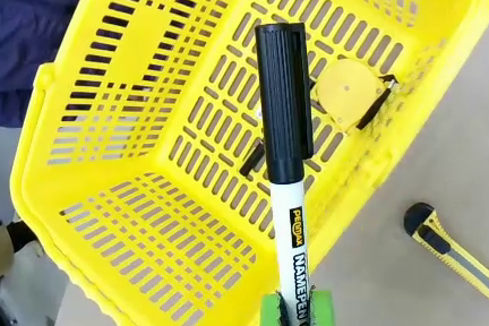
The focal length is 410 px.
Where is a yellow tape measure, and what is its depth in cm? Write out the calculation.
Position in the image: (346, 92)
Edges: (329, 115), (370, 69)
Apparent size = √((370 - 329)² + (115 - 69)²) = 62 px
Real size ≈ 5.8 cm
Depth = focal length × real size / apparent size = 410 × 5.8 / 62 = 38.4 cm
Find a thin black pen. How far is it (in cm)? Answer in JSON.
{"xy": [250, 157], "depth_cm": 43.1}
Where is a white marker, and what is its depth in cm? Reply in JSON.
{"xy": [293, 260], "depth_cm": 13.0}
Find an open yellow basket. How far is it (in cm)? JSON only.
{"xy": [136, 56], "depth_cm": 34.7}
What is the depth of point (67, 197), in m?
0.365
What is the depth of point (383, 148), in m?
0.214
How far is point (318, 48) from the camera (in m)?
0.391
